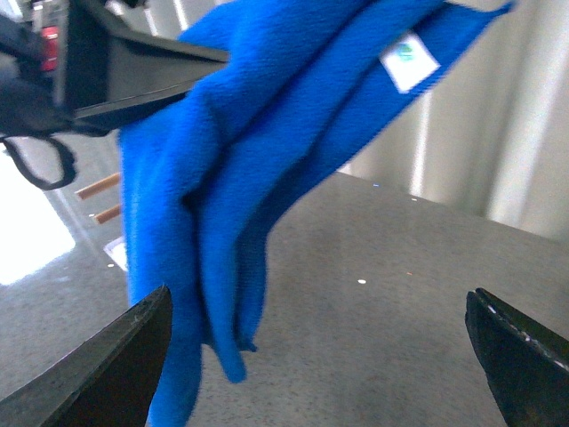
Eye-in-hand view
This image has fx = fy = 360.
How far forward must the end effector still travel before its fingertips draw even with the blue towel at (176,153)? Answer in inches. Looking down the gripper's axis, the fingertips are behind the blue towel at (176,153) by 1.7in.
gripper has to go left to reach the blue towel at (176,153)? yes
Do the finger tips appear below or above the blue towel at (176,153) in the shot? The finger tips appear below the blue towel at (176,153) in the shot.
